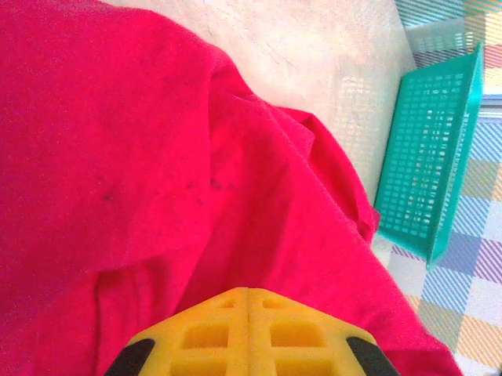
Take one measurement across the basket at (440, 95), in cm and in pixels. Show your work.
Physical size ≈ 29.7 cm
Edges: (406, 249), (447, 61)
Size in the image = sqrt((447 - 406)^2 + (249 - 61)^2) = 192 px
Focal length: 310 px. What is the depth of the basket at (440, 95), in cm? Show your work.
Depth = focal length * physical size / size in the image = 310 * 29.7 / 192 = 48.0 cm
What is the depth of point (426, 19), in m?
0.465
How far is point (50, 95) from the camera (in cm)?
10.4
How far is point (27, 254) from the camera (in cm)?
10.5
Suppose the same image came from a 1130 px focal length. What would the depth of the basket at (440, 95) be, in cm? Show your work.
Depth = focal length * physical size / size in the image = 1130 * 29.7 / 192 = 174.8 cm
